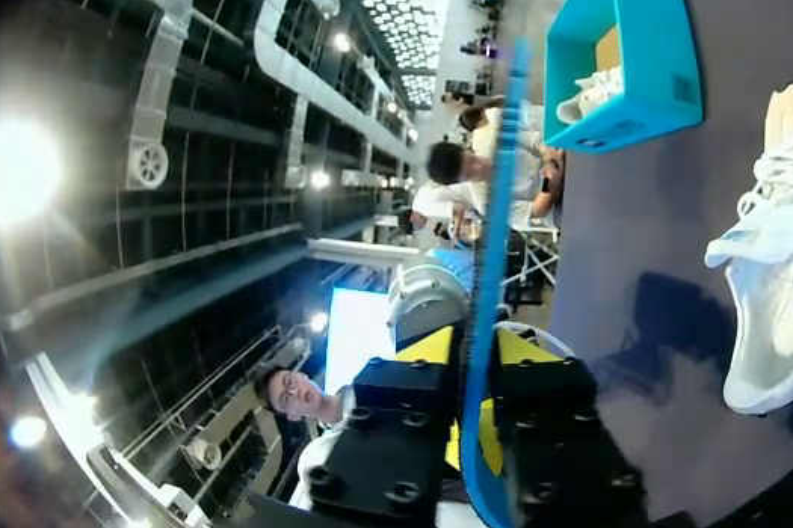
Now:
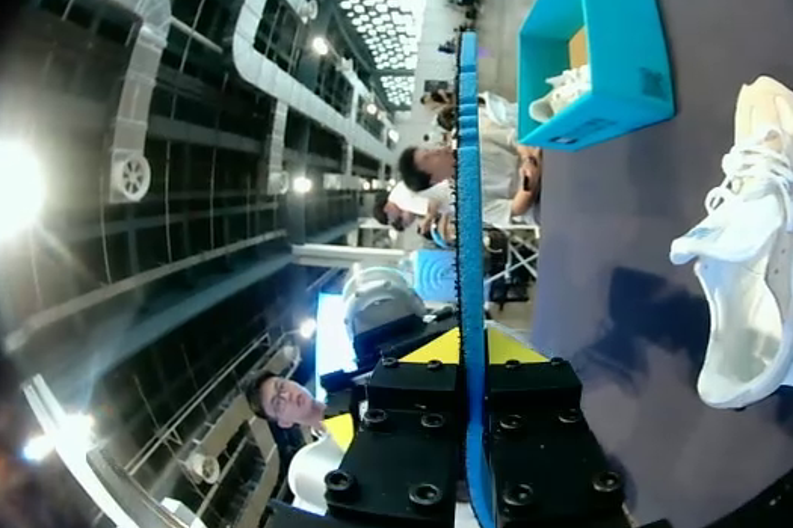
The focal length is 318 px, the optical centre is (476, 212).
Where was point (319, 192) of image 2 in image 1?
[337, 188]
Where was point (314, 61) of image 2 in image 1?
[336, 57]
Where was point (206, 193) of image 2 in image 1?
[223, 184]
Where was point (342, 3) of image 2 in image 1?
[364, 1]
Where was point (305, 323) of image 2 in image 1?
[317, 317]
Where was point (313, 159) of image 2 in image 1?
[332, 154]
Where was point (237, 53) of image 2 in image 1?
[259, 47]
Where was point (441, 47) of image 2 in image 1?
[463, 48]
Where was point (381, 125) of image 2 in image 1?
[401, 124]
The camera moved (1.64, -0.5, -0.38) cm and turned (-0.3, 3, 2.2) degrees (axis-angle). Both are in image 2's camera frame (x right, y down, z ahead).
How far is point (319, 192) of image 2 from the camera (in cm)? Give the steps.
In image 1: (337, 188)
Lens distortion: too large to triangulate
Estimated depth ≈ 734.9 cm
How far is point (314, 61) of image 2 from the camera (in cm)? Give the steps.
In image 1: (336, 57)
Lens distortion: too large to triangulate
Estimated depth ≈ 615.8 cm
